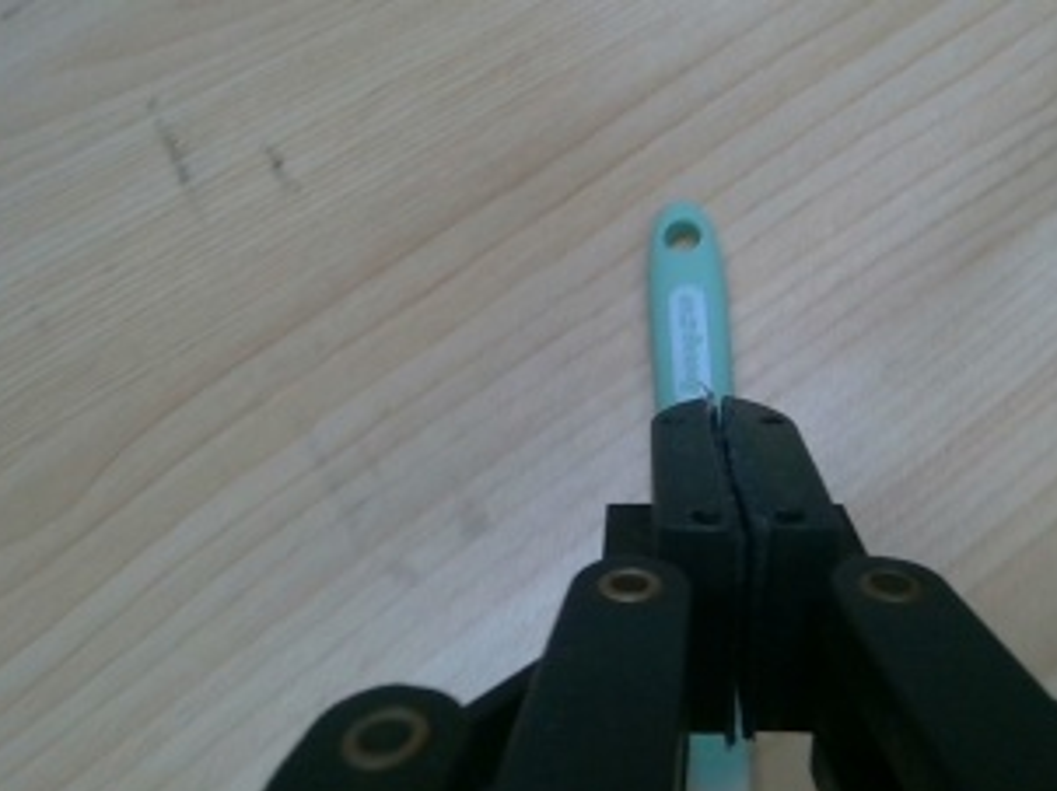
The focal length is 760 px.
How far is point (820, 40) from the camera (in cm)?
17.2
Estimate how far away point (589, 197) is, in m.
0.165
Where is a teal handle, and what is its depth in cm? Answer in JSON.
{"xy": [684, 292], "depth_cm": 14.6}
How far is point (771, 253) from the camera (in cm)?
15.6
